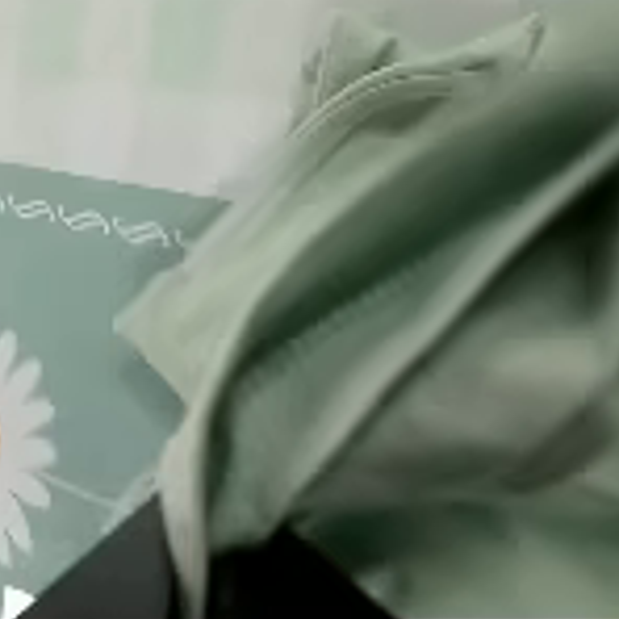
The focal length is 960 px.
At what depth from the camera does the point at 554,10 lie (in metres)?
0.302

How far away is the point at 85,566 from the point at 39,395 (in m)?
0.296

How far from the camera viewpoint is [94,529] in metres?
0.405

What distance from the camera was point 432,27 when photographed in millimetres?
324

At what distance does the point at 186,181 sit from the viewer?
1.246 feet

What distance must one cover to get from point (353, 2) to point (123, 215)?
0.129 meters

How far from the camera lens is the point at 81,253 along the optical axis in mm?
413

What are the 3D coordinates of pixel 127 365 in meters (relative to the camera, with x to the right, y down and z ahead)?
(-0.076, 0.024, 0.396)

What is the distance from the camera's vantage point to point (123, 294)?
39.8 cm

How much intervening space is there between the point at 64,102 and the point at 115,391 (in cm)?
13.3

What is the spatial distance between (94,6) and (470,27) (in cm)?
17.9

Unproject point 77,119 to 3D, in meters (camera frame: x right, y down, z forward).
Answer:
(-0.102, -0.085, 0.417)

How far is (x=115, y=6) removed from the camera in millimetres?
406

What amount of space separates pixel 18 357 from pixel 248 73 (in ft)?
0.568

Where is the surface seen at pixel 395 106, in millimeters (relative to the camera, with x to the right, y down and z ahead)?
(28, -67, 325)

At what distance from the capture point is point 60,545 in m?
0.415

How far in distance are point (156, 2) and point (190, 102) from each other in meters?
0.049

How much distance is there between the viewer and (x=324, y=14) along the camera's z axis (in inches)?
13.68
